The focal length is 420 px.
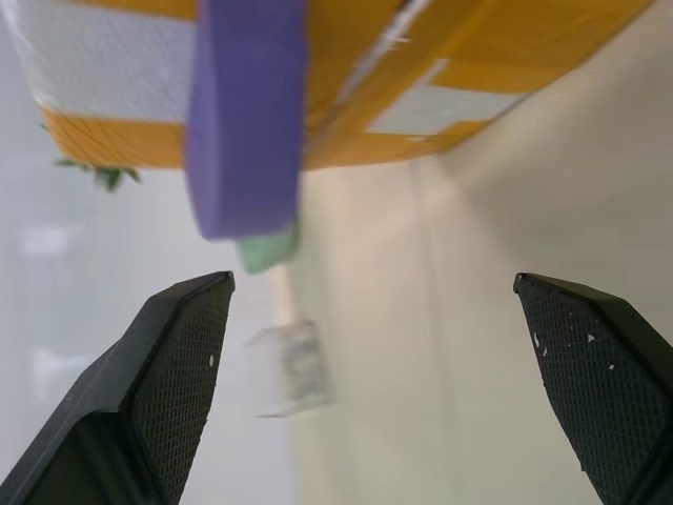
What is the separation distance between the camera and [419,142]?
18.3 cm

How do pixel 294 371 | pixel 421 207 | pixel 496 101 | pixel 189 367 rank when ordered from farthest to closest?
pixel 294 371, pixel 421 207, pixel 496 101, pixel 189 367

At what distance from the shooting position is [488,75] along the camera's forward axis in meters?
0.135

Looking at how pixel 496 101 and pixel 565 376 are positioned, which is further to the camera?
pixel 496 101

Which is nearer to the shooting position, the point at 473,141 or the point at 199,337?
the point at 199,337

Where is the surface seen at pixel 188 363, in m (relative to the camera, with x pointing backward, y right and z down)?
(-0.074, -0.026, 0.020)

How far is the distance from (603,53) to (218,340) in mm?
156

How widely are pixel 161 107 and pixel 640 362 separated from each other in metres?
0.118

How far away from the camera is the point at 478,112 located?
0.169 meters

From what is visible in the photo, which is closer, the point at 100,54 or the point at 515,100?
the point at 100,54

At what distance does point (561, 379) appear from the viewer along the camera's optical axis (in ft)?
0.275

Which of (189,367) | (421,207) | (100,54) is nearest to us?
(189,367)

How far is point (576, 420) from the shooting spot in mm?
78

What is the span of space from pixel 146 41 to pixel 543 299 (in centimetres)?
11.1

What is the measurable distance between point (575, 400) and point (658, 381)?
21 millimetres

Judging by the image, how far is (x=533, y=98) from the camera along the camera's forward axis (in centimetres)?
16.8

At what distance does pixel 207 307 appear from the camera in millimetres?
85

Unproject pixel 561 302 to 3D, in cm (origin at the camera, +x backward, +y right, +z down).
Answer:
(-8.4, 4.6, 1.0)

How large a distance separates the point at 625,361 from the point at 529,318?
0.102 feet

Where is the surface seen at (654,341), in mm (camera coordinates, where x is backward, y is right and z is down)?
(-67, 53, 14)

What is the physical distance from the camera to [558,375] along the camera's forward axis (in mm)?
85

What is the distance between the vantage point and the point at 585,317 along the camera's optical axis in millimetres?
76
